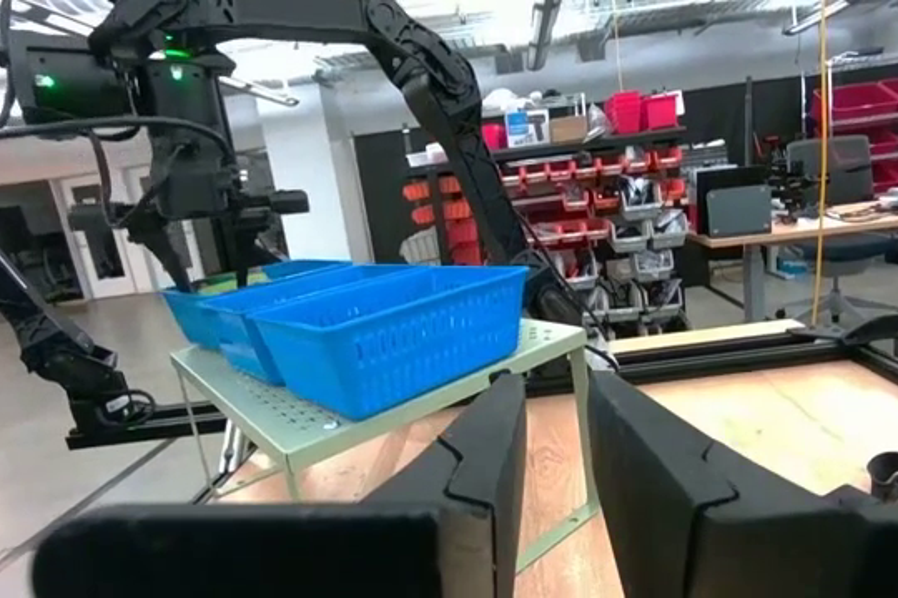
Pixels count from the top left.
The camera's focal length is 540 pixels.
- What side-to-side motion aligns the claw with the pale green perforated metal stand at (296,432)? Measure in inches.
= 4.8 left
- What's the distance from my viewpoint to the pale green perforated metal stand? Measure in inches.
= 11.4
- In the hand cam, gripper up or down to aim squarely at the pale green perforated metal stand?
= down
